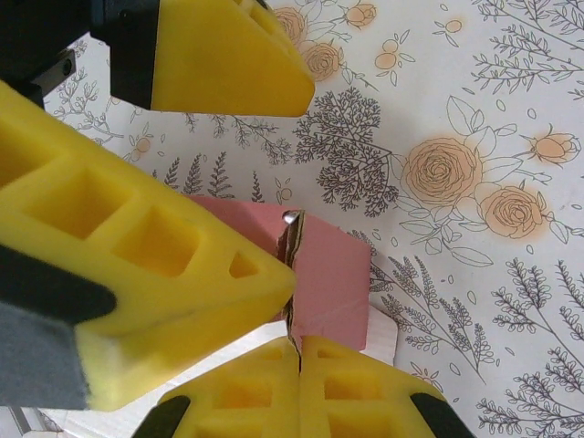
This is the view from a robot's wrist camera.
Q: depth check: point (235, 377) vs point (532, 247), which is farther
A: Point (532, 247)
Q: Guess how far point (538, 163) is from the lens. Measure in centimeters. No need to be exact.
A: 18 centimeters
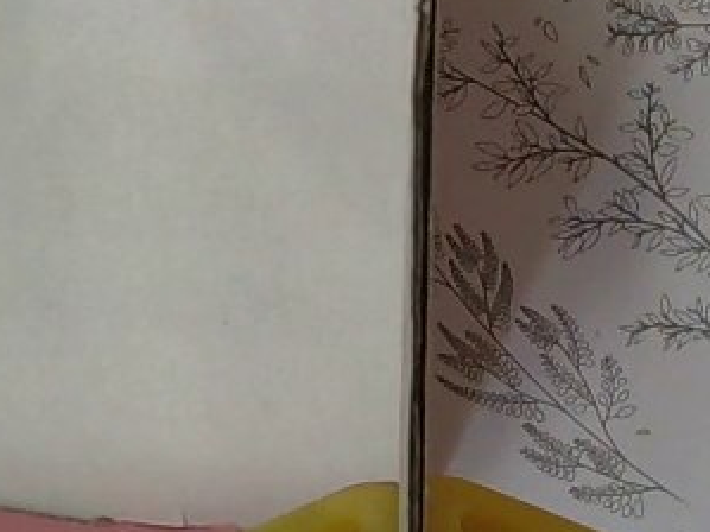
Q: Guess how far point (521, 457) is from the lens. Measure in centimeters. No need to be exact.
A: 24 centimeters
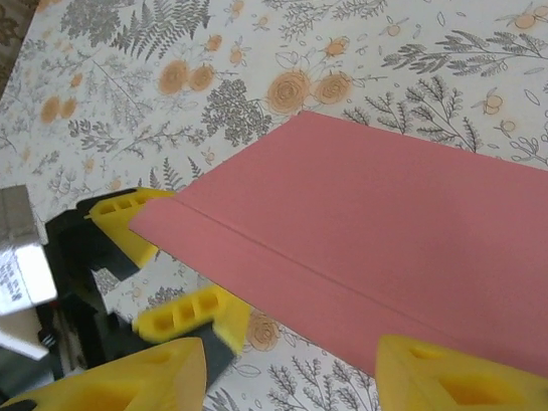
Q: Guess how far point (439, 34) is from the lens. Measure in centimeters. No need to be exact.
A: 29 centimeters
